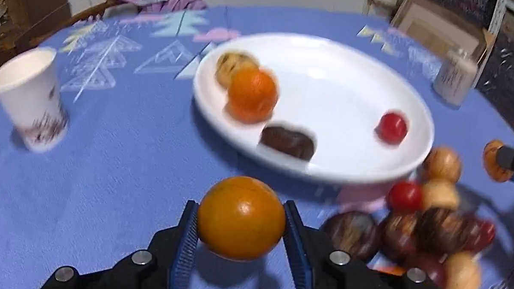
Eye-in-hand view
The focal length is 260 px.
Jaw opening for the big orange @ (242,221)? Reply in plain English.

Roughly 35 millimetres.

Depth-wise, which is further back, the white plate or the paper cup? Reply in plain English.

The white plate is more distant.

